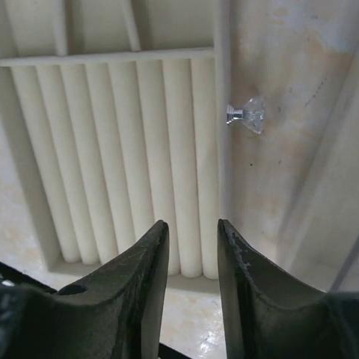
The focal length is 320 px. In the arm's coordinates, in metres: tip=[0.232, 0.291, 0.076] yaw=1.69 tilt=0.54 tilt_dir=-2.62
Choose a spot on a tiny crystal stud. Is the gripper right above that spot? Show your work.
Tiny crystal stud: at (246, 114)
Spot straight below the gripper: (215, 181)
Gap right in the picture ≈ 0.017 m
Gap up in the picture ≈ 0.041 m
Picture right, in the arm's axes = (cos(yaw), sin(yaw)) = (cos(1.69), sin(1.69)) = (-0.119, 0.993)
Picture up, in the arm's axes = (-sin(yaw), cos(yaw)) = (-0.993, -0.119)
Move = gap right * picture right + gap up * picture up = 0.017 * (-0.119, 0.993) + 0.041 * (-0.993, -0.119) = (-0.043, 0.012) m
Goal = tip + move = (0.232, 0.291) + (-0.043, 0.012) = (0.189, 0.303) m
Distance to move = sqrt((-0.043)^2 + 0.012^2) = 0.045 m
Lined up (within 0.02 m)? 0.045 >= 0.02, so no
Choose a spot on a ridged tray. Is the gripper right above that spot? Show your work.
Ridged tray: at (131, 149)
Spot straight below the gripper: (215, 181)
Gap right in the picture ≈ -0.057 m
Gap up in the picture ≈ 0.015 m
Picture right, in the arm's axes = (cos(yaw), sin(yaw)) = (cos(1.69), sin(1.69)) = (-0.119, 0.993)
Picture up, in the arm's axes = (-sin(yaw), cos(yaw)) = (-0.993, -0.119)
Move = gap right * picture right + gap up * picture up = -0.057 * (-0.119, 0.993) + 0.015 * (-0.993, -0.119) = (-0.008, -0.058) m
Goal = tip + move = (0.232, 0.291) + (-0.008, -0.058) = (0.224, 0.233) m
Distance to move = sqrt((-0.008)^2 + (-0.058)^2) = 0.059 m
Lined up (within 0.02 m)? 0.059 >= 0.02, so no
